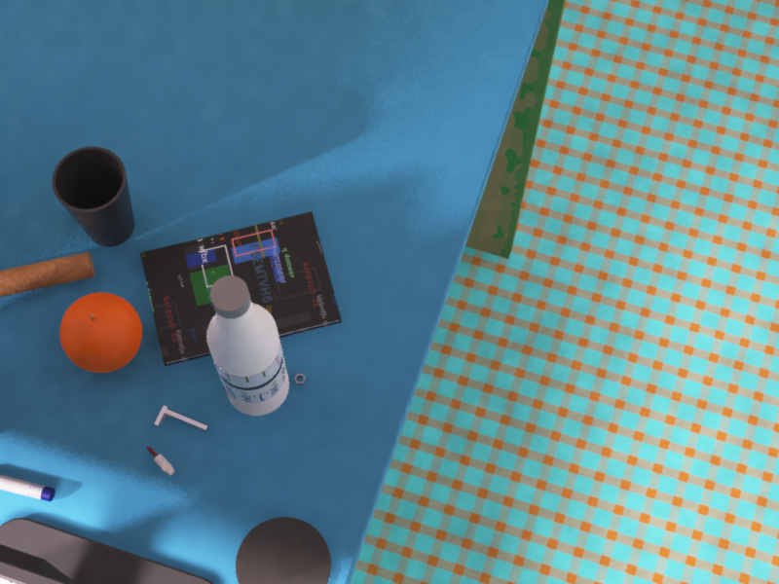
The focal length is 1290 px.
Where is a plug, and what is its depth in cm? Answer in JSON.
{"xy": [162, 461], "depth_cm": 118.4}
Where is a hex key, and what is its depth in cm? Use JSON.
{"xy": [179, 419], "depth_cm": 120.1}
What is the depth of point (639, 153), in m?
2.284
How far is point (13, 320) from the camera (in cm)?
124.6
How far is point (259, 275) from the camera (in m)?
1.253
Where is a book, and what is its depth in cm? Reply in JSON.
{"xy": [251, 255], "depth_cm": 126.2}
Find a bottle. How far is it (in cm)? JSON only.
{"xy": [246, 349], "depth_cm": 106.6}
